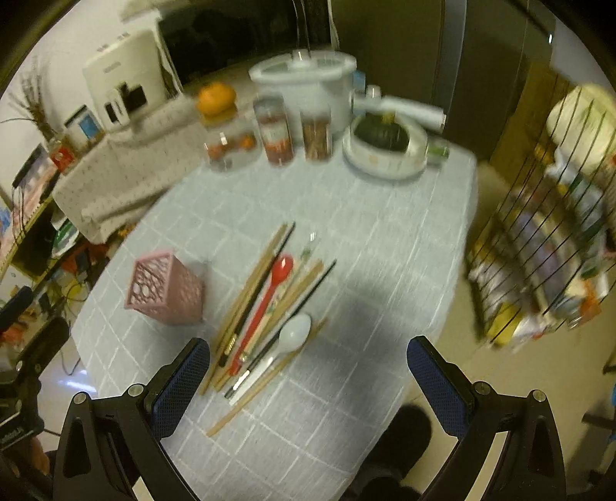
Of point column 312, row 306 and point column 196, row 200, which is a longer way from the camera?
point column 196, row 200

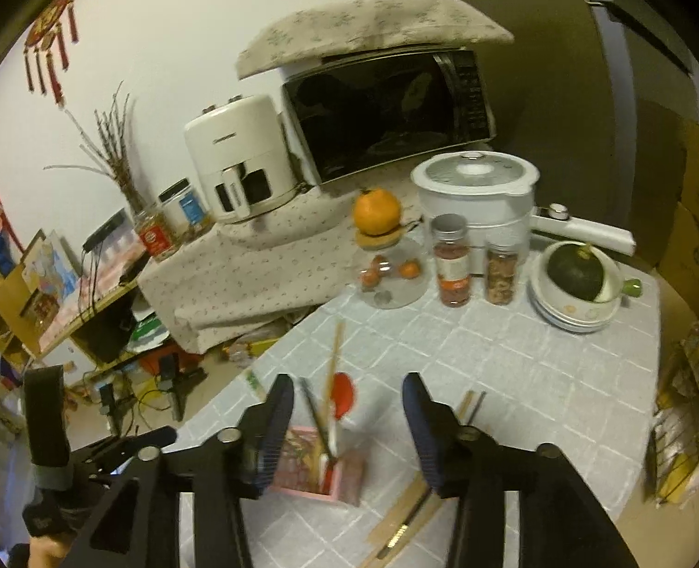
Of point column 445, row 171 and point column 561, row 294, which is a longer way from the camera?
point column 445, row 171

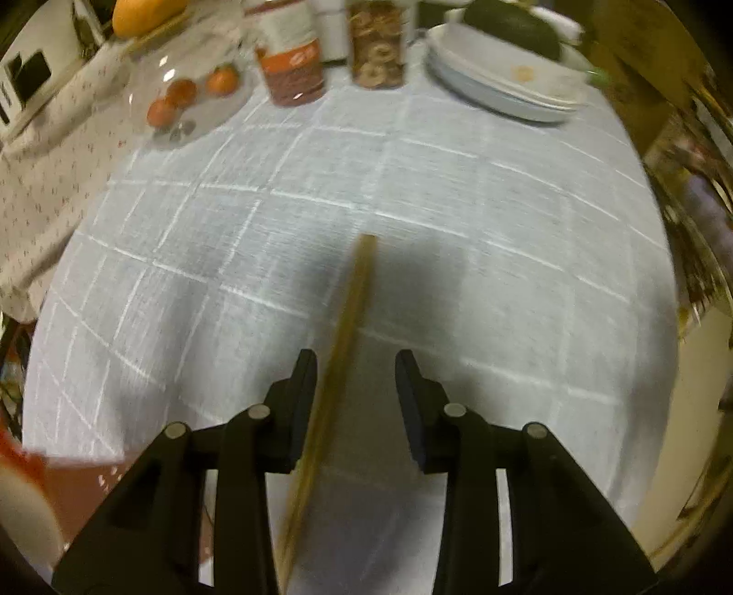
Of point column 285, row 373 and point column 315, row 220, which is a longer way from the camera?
point column 315, row 220

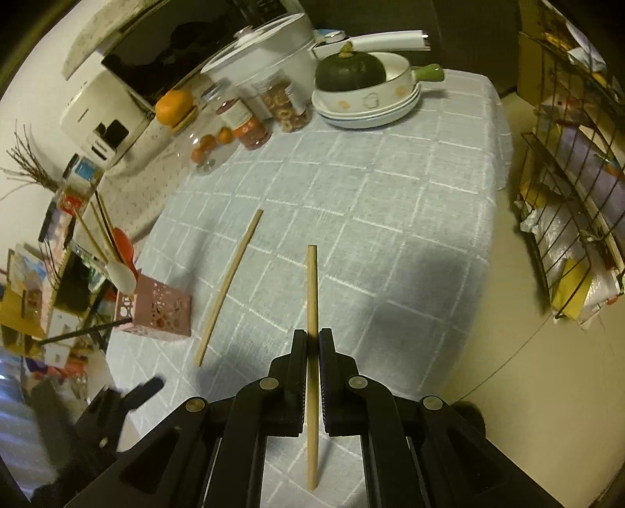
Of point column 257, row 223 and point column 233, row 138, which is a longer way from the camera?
point column 233, row 138

